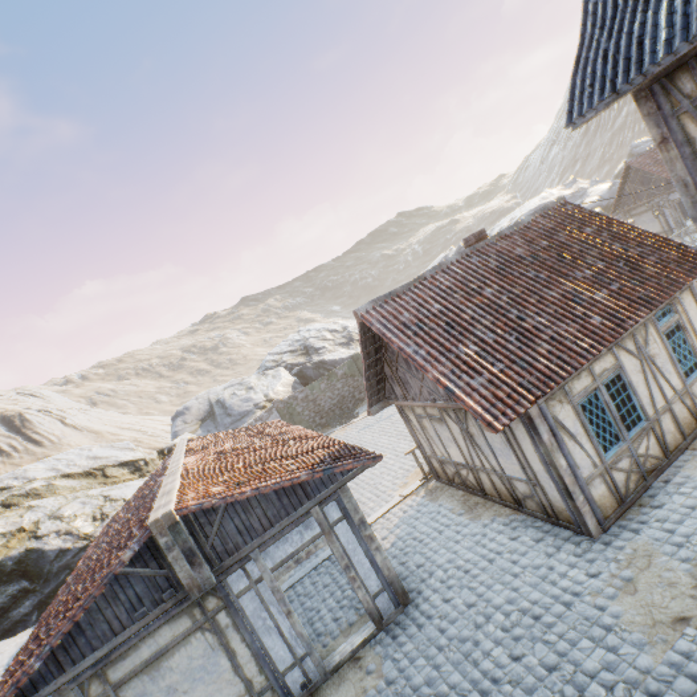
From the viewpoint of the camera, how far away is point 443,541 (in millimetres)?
10637

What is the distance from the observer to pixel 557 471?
8.20 m

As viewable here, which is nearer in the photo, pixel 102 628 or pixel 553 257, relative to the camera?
pixel 102 628

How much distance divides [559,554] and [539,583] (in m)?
0.77

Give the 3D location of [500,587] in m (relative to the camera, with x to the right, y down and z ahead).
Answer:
(2.96, 4.64, 8.38)

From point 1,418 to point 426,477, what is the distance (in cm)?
4987

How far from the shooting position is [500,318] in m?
9.52

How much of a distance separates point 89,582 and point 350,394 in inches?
871

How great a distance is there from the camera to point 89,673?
23.5 feet

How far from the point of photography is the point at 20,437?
42566 millimetres

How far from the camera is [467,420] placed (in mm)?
10199

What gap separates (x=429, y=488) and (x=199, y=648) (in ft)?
25.6

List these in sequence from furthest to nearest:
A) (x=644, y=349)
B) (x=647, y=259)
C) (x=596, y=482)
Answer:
1. (x=647, y=259)
2. (x=644, y=349)
3. (x=596, y=482)

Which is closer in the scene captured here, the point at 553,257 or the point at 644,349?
the point at 644,349

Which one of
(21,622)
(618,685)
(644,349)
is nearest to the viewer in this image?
(618,685)

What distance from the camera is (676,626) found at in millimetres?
6122

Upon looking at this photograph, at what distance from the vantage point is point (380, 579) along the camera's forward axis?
9.02 meters

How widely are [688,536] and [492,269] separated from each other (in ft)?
21.7

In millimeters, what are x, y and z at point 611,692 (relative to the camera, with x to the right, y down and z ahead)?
(3515, 4583, 5783)

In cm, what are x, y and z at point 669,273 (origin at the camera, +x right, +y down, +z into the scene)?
(760, -178, 1001)

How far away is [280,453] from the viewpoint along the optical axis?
1135 cm

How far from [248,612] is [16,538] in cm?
1462

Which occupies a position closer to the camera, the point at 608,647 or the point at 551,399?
the point at 608,647
